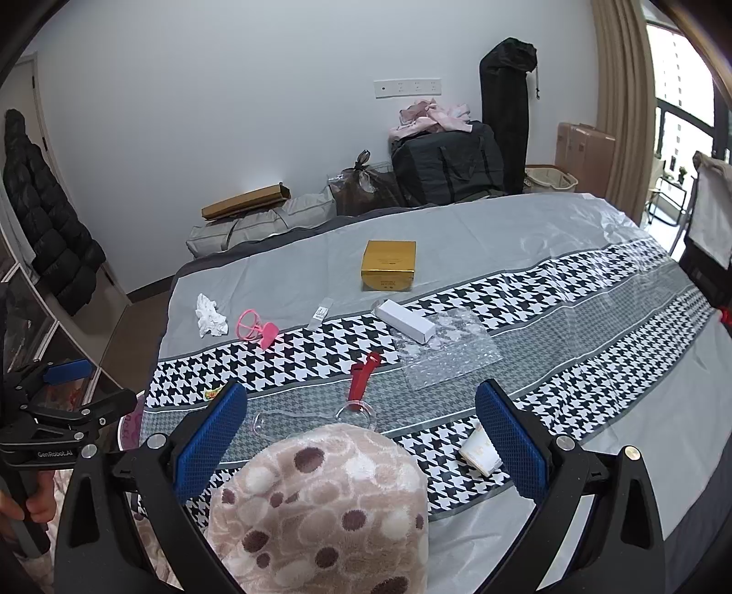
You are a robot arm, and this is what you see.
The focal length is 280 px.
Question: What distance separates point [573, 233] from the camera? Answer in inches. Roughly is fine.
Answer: The depth is 23 in.

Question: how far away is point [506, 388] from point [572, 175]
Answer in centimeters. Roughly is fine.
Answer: Around 172 cm, point to point.

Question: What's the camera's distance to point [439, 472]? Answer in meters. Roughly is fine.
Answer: 0.31 m or so.

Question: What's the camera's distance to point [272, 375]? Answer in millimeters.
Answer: 435 mm, roughly.

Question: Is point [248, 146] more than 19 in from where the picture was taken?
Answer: Yes

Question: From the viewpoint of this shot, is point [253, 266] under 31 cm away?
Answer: No

